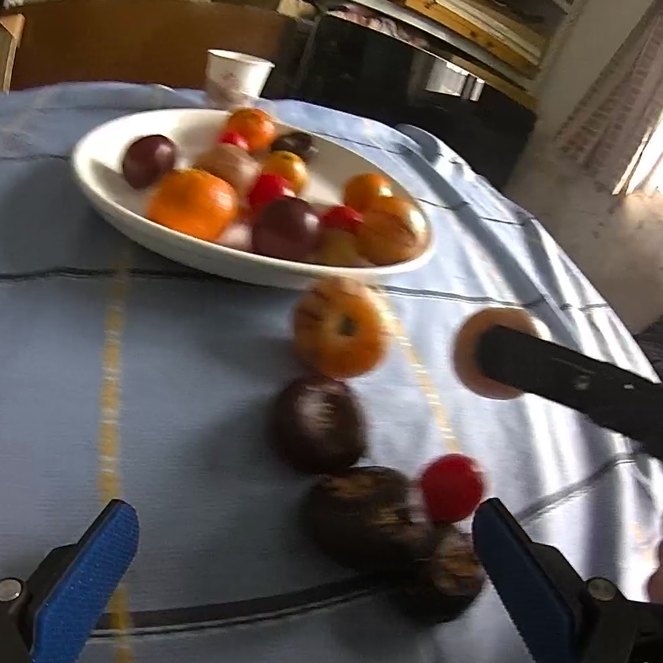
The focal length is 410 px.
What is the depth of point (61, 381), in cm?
14.8
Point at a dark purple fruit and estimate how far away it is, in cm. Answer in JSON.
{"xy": [150, 157], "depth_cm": 21.8}
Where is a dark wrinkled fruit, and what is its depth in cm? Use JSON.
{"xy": [316, 418], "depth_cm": 14.5}
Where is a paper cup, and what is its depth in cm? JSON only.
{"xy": [235, 76], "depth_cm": 34.2}
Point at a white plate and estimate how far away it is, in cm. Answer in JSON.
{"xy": [194, 130], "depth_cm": 30.1}
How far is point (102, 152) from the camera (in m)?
0.224
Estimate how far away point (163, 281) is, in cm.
20.0
